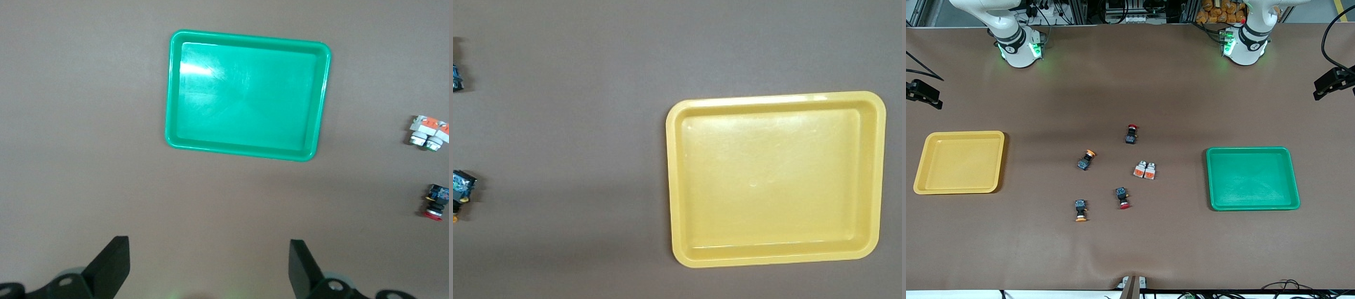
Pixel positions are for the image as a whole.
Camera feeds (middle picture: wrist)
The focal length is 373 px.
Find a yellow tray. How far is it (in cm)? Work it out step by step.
Pixel: (776, 180)
Edge pixels: (667, 185), (881, 174)
Size in the image = √((881 - 667)² + (185 - 174)²) = 214 px
True size ≈ 33.2 cm
Depth = focal length · true size / size in the image = 373 · 33.2 / 214 = 57.9 cm
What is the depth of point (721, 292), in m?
0.64
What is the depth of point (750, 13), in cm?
55.1
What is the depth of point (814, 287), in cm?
63.6
